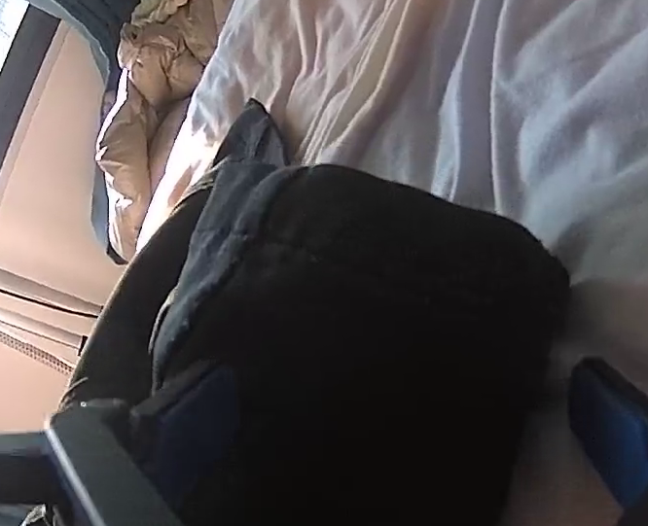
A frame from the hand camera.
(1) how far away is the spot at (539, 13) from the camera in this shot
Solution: roughly 219 millimeters
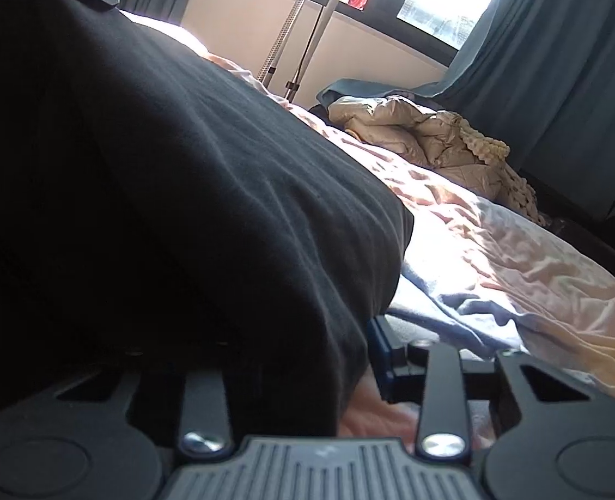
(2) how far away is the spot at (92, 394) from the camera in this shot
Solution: roughly 71 millimeters
